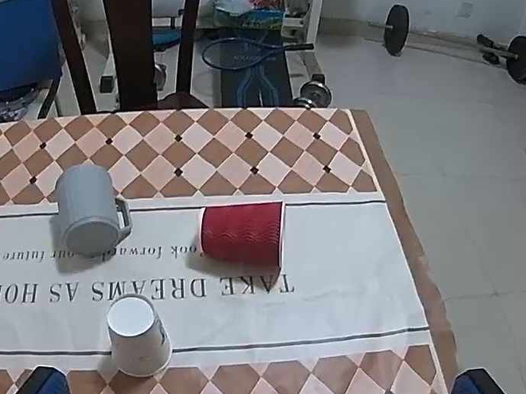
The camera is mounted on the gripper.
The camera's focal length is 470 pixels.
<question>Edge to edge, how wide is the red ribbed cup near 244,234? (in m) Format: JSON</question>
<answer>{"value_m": 0.102}</answer>
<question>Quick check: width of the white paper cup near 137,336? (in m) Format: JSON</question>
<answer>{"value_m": 0.061}</answer>
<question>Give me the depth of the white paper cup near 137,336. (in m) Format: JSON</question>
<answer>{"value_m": 0.452}</answer>
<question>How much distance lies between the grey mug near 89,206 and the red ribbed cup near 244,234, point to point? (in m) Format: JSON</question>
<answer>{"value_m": 0.196}</answer>
